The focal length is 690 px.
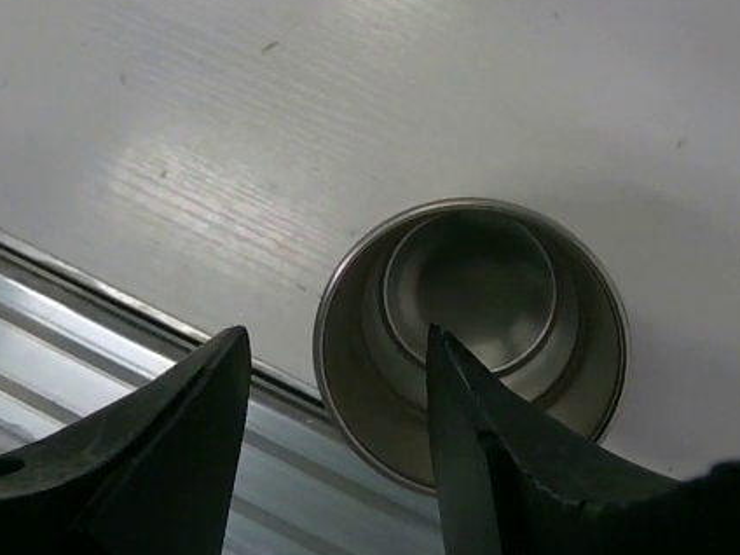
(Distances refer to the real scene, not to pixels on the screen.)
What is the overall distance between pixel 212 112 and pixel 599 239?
0.483ft

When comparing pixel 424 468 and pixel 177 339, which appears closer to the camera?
pixel 424 468

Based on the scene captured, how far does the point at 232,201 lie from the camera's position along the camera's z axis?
0.257 m

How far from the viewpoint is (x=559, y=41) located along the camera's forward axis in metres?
0.231

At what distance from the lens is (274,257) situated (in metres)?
0.258

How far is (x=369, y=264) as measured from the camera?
22.9cm

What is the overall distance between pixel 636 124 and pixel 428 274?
8.7cm

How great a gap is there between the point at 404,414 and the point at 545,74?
12.5cm

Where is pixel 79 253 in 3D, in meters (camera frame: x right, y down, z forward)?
(-0.115, -0.009, 0.270)

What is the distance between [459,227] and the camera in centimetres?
23.8

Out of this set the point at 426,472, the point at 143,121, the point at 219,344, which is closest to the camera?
the point at 219,344

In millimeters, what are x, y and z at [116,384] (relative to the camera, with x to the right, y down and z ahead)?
(-102, 43, 273)

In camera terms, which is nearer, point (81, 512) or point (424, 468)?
point (81, 512)

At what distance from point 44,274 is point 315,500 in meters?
0.140

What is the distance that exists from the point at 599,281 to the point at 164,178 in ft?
0.528

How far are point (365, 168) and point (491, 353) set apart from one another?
0.264 ft

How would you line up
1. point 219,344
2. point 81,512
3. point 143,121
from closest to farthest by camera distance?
point 81,512
point 219,344
point 143,121

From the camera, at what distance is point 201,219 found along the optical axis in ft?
0.852

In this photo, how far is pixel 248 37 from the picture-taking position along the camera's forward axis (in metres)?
0.246

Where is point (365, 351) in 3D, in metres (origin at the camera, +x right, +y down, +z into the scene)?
(-0.002, 0.025, 0.233)

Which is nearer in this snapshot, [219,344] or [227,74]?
[219,344]

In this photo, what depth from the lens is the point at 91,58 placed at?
0.256 m

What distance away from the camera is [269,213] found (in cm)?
25.6
